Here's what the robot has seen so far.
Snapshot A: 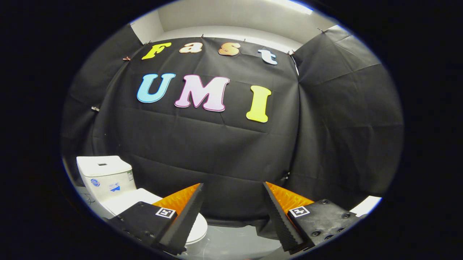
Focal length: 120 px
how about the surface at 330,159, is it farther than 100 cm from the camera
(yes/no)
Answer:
No
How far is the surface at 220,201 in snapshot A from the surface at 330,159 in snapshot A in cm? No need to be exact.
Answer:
~82 cm
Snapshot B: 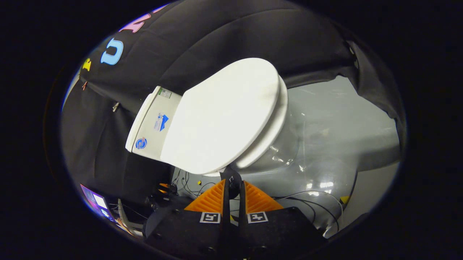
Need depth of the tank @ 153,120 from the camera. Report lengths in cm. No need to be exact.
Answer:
~43 cm
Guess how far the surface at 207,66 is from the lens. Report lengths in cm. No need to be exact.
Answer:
~56 cm
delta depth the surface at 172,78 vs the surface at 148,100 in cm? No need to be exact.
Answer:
~21 cm
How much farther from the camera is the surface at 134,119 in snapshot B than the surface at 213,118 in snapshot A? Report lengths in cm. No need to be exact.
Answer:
15 cm
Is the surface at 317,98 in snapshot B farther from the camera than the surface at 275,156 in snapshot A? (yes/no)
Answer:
No
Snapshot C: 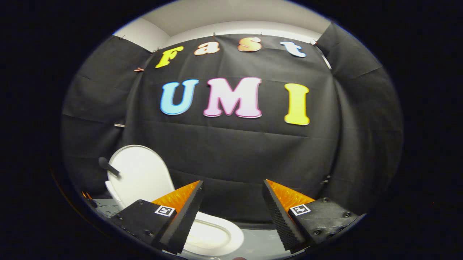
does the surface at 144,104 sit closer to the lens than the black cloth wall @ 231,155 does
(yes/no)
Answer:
No
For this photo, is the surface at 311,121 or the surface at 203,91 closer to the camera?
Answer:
The surface at 311,121
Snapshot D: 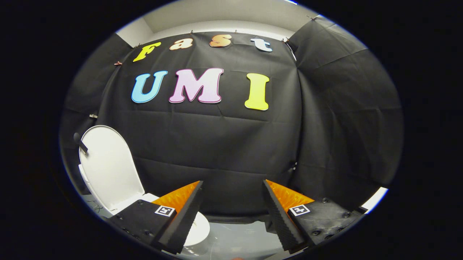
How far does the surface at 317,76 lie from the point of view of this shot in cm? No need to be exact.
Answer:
~60 cm
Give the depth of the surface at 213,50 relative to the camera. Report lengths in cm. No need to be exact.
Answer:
~80 cm
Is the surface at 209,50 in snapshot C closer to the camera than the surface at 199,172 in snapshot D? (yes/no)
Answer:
No
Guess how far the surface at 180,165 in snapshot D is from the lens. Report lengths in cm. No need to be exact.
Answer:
~70 cm
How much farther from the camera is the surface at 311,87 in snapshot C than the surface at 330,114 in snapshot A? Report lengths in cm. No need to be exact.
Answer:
10 cm
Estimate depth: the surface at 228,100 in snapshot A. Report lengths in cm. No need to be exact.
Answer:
~84 cm
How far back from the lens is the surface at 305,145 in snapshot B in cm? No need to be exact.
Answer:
~44 cm
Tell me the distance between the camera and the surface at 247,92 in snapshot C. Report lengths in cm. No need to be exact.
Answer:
~75 cm
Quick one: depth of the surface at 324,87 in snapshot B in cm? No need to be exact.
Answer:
~44 cm
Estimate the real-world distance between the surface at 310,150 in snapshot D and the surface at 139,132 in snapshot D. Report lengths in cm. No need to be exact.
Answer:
~125 cm
